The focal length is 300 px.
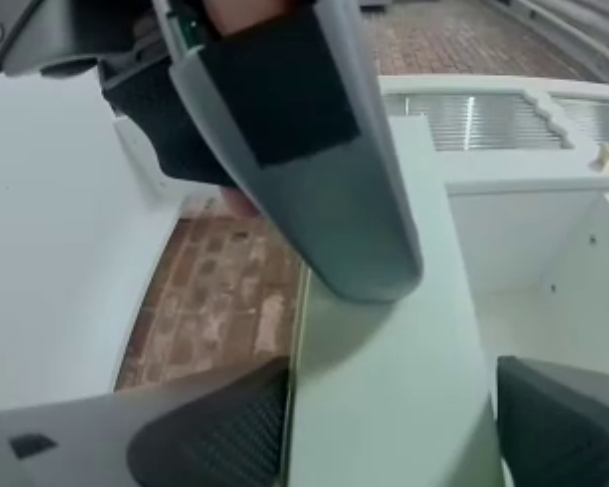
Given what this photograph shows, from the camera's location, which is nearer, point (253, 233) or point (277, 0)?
point (277, 0)

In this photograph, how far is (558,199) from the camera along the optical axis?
0.26 meters

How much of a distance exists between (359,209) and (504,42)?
2.03 m

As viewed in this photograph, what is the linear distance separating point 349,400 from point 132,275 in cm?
67.4

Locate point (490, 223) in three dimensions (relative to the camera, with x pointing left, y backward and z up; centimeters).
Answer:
(-21.6, -30.6, 2.1)

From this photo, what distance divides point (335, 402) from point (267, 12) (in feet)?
0.30

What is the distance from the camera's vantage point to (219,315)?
0.63 meters

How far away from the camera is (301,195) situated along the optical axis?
0.06 meters

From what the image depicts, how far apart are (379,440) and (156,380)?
25.01 inches

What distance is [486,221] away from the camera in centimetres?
30.5

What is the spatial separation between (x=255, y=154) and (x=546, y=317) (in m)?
0.52

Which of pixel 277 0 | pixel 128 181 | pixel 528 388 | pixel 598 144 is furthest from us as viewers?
pixel 128 181

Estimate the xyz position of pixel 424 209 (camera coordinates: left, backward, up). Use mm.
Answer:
(-47, -112, 13)

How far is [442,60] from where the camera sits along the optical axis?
3.852 feet

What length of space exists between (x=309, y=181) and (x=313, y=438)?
68 mm

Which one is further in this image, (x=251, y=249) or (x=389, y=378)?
(x=251, y=249)

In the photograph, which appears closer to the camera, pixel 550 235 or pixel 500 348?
pixel 550 235

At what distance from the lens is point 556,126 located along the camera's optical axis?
0.30m

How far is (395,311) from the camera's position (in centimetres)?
9.3

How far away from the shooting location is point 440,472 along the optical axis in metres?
0.06

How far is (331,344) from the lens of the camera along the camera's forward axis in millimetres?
92

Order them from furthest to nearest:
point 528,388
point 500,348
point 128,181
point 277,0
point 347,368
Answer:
point 128,181 > point 500,348 > point 347,368 > point 528,388 > point 277,0

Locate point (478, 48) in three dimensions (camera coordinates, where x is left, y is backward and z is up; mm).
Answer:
(-886, -1234, 1062)
